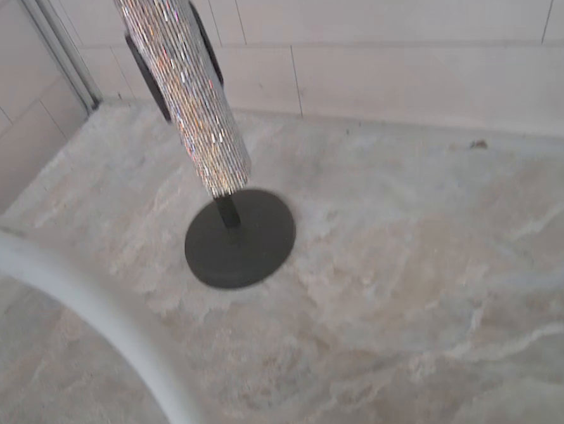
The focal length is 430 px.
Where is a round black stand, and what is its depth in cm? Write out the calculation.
Pixel: (244, 231)
Edge pixels: (185, 256), (294, 222)
Apparent size = sqrt((294 - 185)**2 + (256 - 222)**2) = 114 px
Actual size ~ 11.2 cm
Depth = focal length * actual size / apparent size = 430 * 11.2 / 114 = 42.2 cm
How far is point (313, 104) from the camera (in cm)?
50.4
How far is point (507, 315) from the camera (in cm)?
31.2
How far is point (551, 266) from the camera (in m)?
0.321
